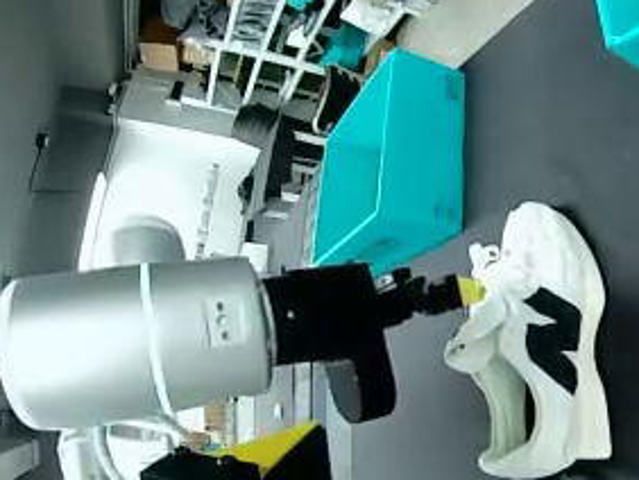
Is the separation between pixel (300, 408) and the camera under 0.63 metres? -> No.
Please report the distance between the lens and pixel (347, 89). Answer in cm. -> 188.8 centimetres.
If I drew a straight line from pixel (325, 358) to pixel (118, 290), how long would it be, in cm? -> 14.7 centimetres.
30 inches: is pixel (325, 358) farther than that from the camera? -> No.
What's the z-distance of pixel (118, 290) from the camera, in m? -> 0.281 metres.
